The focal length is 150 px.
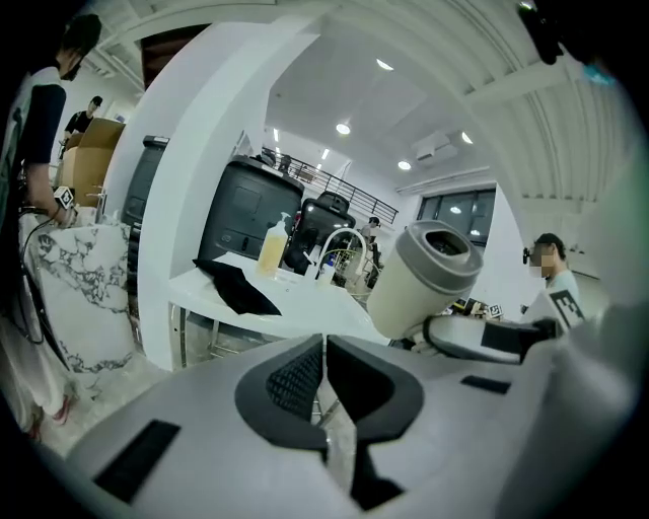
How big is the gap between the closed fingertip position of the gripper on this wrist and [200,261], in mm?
556

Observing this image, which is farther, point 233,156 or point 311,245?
point 311,245

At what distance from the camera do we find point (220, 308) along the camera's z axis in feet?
1.106

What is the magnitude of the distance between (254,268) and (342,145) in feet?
23.288

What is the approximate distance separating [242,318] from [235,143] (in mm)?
910

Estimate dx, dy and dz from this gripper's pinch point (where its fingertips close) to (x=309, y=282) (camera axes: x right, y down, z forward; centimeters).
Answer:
(-8.2, 6.6, 66.4)

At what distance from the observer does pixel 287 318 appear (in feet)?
1.467

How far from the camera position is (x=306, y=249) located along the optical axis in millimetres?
1469

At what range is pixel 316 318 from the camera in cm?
54.9

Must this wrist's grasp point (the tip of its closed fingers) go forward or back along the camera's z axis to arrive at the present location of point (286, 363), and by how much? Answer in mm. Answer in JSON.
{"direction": "back", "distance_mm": 48}

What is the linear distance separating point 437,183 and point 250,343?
25.129 feet

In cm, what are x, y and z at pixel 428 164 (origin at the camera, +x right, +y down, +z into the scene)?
(448.2, -407.6, 521.0)

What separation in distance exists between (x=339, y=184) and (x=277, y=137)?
349.7cm

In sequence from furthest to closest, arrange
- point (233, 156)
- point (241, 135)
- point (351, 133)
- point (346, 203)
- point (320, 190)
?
point (320, 190) > point (351, 133) > point (241, 135) > point (346, 203) > point (233, 156)

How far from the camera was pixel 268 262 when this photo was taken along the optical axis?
687 mm

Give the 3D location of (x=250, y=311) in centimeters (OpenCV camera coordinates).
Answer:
(-19.6, 14.1, 37.5)

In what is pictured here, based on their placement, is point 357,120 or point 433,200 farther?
point 433,200

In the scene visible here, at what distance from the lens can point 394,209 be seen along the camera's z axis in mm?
7368

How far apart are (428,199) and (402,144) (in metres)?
2.714

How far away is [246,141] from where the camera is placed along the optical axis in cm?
209.5

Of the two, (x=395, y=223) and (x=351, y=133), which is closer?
(x=351, y=133)

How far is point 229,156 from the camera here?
0.679 m

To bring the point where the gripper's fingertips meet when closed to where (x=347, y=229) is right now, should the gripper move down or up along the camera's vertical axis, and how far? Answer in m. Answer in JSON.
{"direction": "up", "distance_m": 0.193}

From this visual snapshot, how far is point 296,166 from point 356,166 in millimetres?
2778

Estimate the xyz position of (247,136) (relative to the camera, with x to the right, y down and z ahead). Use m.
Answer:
(-1.317, -2.125, 2.053)

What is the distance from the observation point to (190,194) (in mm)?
498

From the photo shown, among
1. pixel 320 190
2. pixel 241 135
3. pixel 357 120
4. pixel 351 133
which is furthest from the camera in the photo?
pixel 320 190
